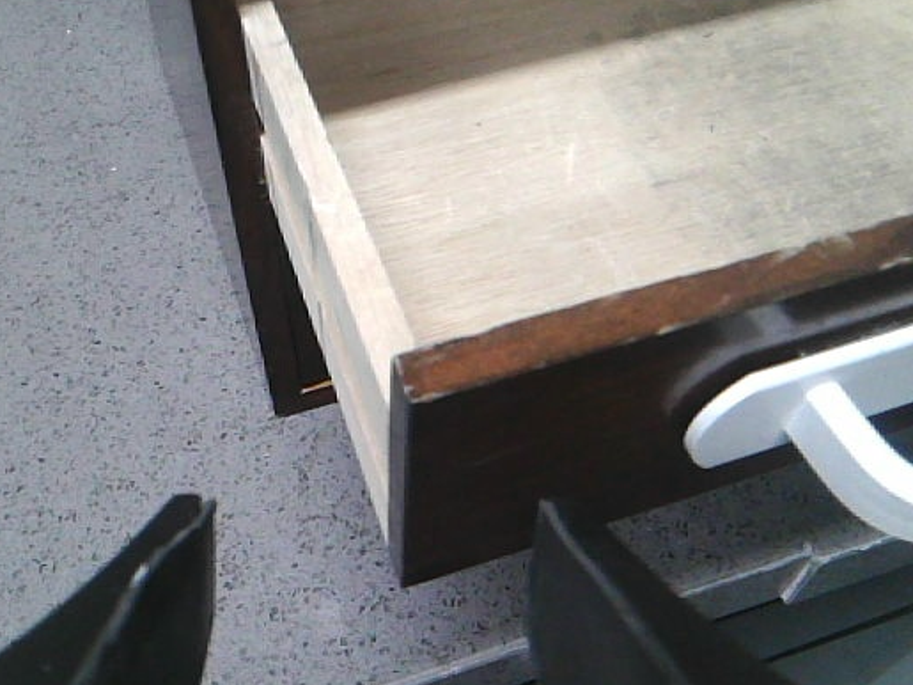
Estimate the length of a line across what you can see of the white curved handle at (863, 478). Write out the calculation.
Actual span ≈ 1.3 cm
Edge pixels: (842, 503), (891, 449)
Span in the image = √((891 − 842)² + (503 − 449)²) = 73 px
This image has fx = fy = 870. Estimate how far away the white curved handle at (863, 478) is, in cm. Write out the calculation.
Distance = focal length × actual span ÷ span in the image = 870 × 1.3 ÷ 73 = 15.5 cm
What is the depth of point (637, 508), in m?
0.193
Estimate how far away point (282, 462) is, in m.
0.341
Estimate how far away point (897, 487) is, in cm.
15.3
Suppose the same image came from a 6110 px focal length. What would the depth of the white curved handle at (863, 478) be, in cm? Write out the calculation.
Distance = focal length × actual span ÷ span in the image = 6110 × 1.3 ÷ 73 = 108.8 cm
